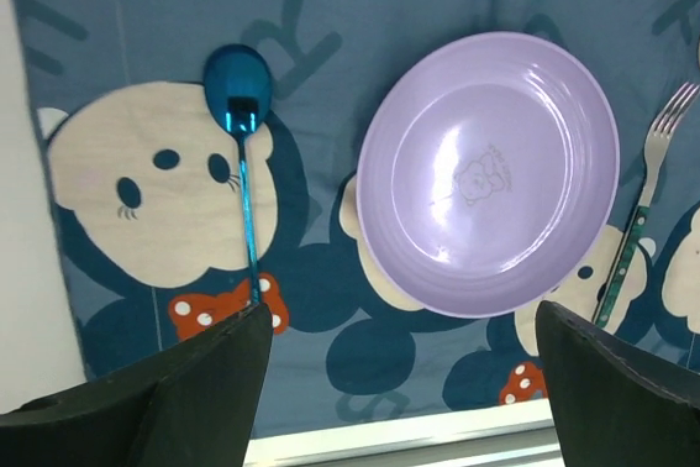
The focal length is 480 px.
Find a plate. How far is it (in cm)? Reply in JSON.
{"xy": [489, 156], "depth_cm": 35.2}
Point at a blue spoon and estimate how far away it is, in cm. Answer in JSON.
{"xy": [237, 79], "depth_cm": 29.1}
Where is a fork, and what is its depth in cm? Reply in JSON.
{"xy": [666, 122], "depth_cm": 38.7}
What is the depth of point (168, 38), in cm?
27.8
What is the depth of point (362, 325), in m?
0.374
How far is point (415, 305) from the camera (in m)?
0.381
